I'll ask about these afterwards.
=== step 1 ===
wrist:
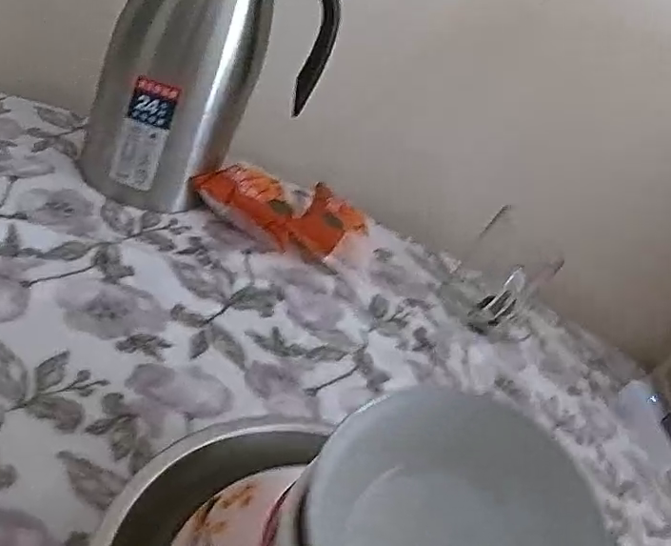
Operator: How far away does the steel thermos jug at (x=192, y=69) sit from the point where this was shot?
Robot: about 425 mm
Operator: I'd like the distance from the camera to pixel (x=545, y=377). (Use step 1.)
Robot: about 592 mm
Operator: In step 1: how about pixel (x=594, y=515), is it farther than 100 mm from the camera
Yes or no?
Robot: yes
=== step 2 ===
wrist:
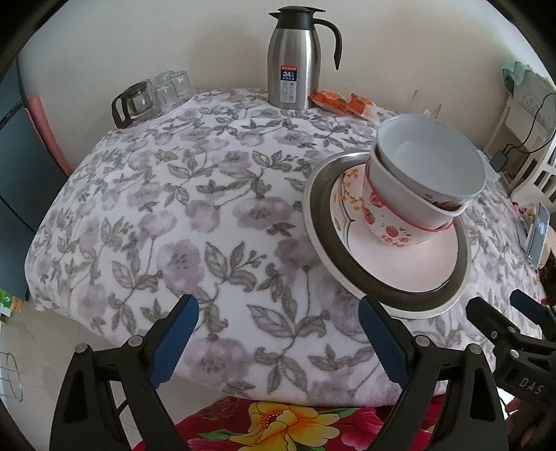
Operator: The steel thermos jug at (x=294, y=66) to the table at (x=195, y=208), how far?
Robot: about 372 mm
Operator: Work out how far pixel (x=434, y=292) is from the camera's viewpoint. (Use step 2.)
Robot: about 169 mm
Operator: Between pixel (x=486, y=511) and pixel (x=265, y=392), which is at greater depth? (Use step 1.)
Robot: pixel (x=265, y=392)
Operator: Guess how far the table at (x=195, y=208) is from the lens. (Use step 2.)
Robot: about 292 mm
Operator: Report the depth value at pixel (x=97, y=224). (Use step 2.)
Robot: about 278 mm
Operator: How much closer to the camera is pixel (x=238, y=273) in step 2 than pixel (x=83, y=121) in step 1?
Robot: 318 mm
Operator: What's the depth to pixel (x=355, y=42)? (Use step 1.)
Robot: about 584 mm
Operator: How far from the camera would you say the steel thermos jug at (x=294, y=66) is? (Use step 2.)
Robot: about 352 mm
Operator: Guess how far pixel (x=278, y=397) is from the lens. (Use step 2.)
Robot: about 172 mm
